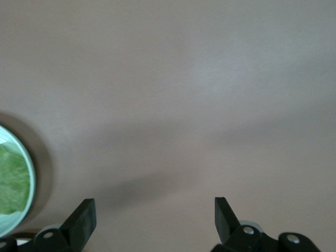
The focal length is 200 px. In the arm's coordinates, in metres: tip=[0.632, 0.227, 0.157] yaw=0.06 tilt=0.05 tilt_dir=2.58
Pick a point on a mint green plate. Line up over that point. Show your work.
Mint green plate: pixel (30, 173)
Going straight down, the gripper lands at: (165, 155)
Gap right in the picture ≈ -0.208 m
Gap up in the picture ≈ -0.022 m
Picture right, in the arm's axes = (cos(yaw), sin(yaw)) = (cos(0.06), sin(0.06)) = (0.998, 0.060)
Picture up, in the arm's axes = (-sin(yaw), cos(yaw)) = (-0.060, 0.998)
Move = gap right · picture right + gap up · picture up = -0.208 · (0.998, 0.060) + (-0.022) · (-0.060, 0.998) = (-0.206, -0.034) m
New position = tip + move = (0.632, 0.227) + (-0.206, -0.034) = (0.426, 0.193) m
Length of the move = √((-0.206)² + (-0.034)²) = 0.209 m
Lined up before moving (within 0.02 m)? 0.209 ≥ 0.02, so no
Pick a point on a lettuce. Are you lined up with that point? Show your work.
Lettuce: pixel (10, 181)
Going straight down, the gripper lands at: (165, 155)
Gap right in the picture ≈ -0.236 m
Gap up in the picture ≈ -0.033 m
Picture right, in the arm's axes = (cos(yaw), sin(yaw)) = (cos(0.06), sin(0.06)) = (0.998, 0.060)
Picture up, in the arm's axes = (-sin(yaw), cos(yaw)) = (-0.060, 0.998)
Move = gap right · picture right + gap up · picture up = -0.236 · (0.998, 0.060) + (-0.033) · (-0.060, 0.998) = (-0.234, -0.047) m
New position = tip + move = (0.632, 0.227) + (-0.234, -0.047) = (0.398, 0.180) m
Length of the move = √((-0.234)² + (-0.047)²) = 0.239 m
Lined up (within 0.02 m)? 0.239 ≥ 0.02, so no
